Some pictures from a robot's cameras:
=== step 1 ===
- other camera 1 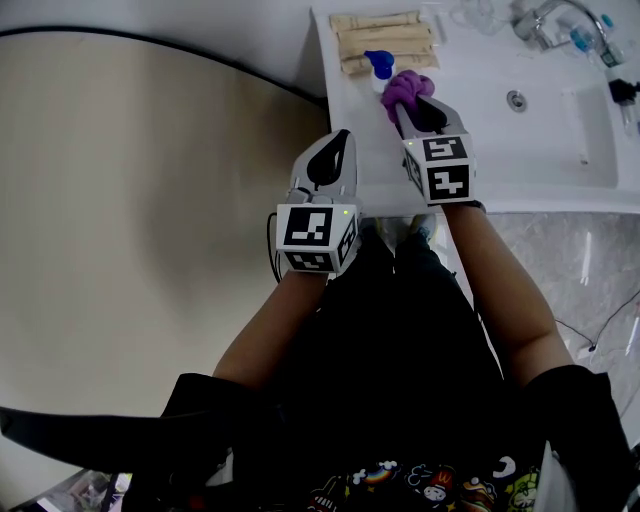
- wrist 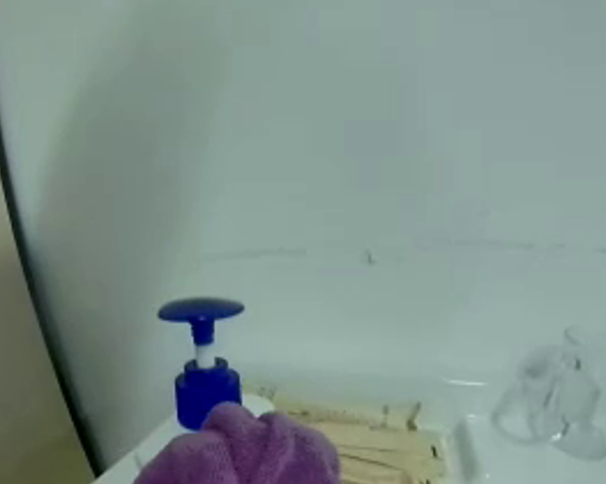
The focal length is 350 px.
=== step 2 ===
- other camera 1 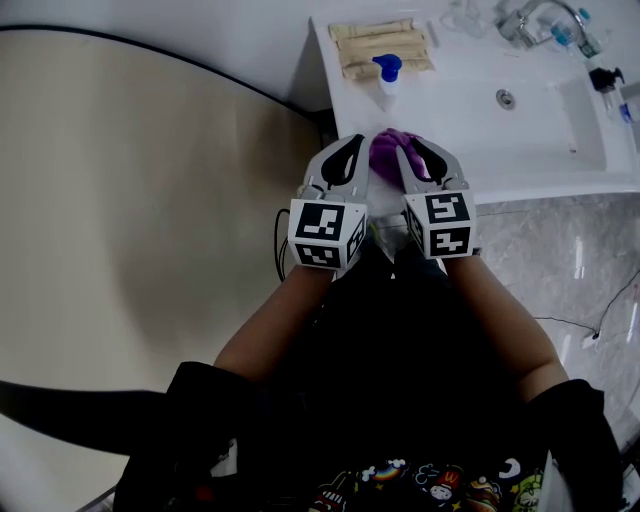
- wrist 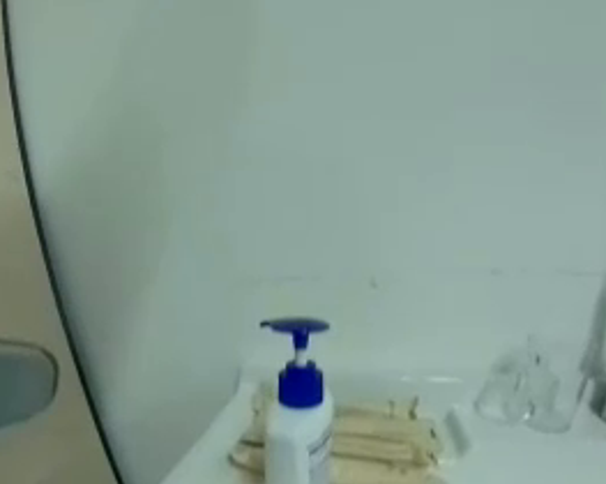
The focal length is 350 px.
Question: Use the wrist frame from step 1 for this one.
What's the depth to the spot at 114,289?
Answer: Approx. 43.8 cm

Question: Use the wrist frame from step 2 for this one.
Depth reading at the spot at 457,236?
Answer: Approx. 43.4 cm

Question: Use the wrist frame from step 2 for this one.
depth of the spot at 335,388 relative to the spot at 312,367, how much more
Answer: Approx. 20.4 cm

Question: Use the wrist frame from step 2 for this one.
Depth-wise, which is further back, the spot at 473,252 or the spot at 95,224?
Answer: The spot at 95,224

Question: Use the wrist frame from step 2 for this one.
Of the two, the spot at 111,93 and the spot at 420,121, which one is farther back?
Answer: The spot at 111,93

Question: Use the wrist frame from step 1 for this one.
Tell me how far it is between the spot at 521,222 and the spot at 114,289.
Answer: Approx. 49.1 cm

